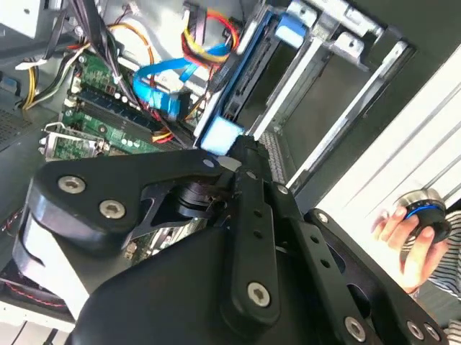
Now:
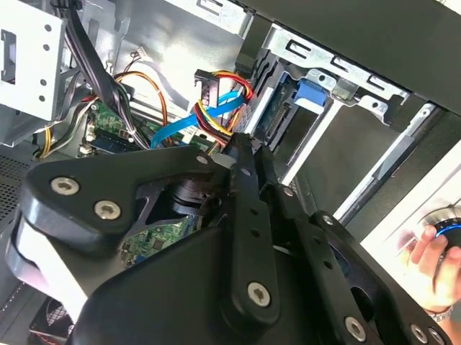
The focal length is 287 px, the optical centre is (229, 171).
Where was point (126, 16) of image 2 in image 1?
out of view
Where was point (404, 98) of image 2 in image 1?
[378, 35]
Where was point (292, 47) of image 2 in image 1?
out of view
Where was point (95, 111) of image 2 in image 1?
[82, 63]
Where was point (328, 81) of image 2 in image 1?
[308, 15]
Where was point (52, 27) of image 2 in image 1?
out of view
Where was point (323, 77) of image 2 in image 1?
[303, 11]
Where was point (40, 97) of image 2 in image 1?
[24, 10]
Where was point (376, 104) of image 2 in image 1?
[352, 43]
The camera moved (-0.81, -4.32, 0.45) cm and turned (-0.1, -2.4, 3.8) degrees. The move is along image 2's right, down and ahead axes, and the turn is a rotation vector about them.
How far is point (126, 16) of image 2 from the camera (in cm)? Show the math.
Same point in image 1: out of view, so can't triangulate
Estimated depth ≈ 23.4 cm
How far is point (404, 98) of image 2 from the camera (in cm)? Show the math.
Same point in image 1: (378, 35)
Lens distortion: small
Without the rotation = (378, 35) rotated by (0.1, 2.4, -3.8) degrees = (384, 21)
Shift in y = 21 − 98 = -77 px
Pixels from centre = 21 − 171 = -150 px
Depth = (focal length × move down − pixels from centre × move ahead) / shift = (287 × (-4.32) − (-150) × 0.45) / (-77) = (-1239.84 − (-67.5)) / (-77) = -1172.34 / (-77) = 15.2 cm
